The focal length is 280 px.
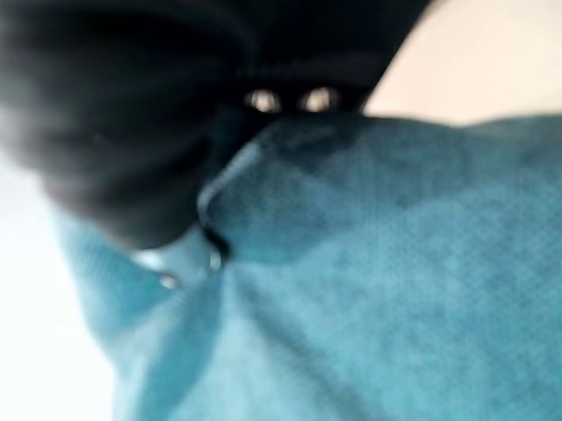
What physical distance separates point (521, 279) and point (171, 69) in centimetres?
8.7

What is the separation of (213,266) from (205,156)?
4.0 centimetres

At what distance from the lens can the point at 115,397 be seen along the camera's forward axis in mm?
105

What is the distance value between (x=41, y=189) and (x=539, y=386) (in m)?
0.12

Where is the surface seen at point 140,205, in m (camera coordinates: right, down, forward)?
(-0.030, -0.004, 0.065)

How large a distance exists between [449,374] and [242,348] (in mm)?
59

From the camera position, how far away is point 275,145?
79 millimetres

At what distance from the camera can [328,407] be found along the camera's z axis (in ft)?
0.27

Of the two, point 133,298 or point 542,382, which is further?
point 133,298

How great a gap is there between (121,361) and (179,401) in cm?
2.6

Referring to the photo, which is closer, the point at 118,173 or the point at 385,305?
the point at 118,173

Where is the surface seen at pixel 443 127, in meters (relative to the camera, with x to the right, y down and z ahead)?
(0.044, -0.024, 0.070)

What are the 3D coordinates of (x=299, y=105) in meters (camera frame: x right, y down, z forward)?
(0.009, -0.035, 0.081)

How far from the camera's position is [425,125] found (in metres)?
0.07

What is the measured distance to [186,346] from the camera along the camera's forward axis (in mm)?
97

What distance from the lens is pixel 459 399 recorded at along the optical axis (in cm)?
7.2

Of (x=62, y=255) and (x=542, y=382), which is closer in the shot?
(x=542, y=382)

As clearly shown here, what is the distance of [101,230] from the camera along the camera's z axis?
0.228ft

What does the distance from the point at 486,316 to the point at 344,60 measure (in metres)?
0.07

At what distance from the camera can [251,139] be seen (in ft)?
0.27

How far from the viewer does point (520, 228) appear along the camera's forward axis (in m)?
0.06
